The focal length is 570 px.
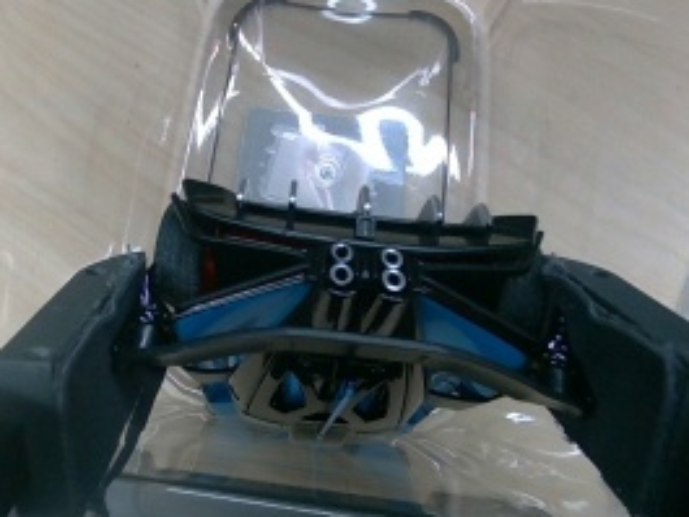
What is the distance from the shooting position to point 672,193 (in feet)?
0.826

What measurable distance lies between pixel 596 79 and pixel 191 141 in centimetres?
18.3

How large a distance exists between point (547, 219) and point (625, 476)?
0.181 metres

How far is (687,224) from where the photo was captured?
24.9cm

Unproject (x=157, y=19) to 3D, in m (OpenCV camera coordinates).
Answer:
(-0.087, -0.111, 0.253)

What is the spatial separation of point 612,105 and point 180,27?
0.197 metres

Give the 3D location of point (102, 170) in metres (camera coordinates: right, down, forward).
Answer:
(-0.105, -0.038, 0.235)

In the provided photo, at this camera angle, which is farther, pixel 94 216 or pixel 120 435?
pixel 94 216

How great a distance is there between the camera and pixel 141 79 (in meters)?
0.245

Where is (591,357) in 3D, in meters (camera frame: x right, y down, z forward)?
(0.034, 0.014, 0.082)

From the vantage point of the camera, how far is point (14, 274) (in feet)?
0.725

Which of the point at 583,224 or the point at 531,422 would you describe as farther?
the point at 583,224

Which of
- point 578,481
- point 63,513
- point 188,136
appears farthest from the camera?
point 188,136

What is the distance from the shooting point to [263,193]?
235 mm

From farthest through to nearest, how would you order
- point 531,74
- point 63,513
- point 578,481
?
1. point 531,74
2. point 578,481
3. point 63,513

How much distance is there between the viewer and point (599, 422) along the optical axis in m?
0.080

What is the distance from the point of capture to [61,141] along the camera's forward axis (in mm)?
236

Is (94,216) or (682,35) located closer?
(94,216)

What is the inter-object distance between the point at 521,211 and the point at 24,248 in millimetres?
209

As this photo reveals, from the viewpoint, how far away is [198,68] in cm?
24.8

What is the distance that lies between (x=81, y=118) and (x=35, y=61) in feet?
0.125

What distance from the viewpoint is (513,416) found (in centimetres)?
22.3

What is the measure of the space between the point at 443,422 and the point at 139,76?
19.6 cm
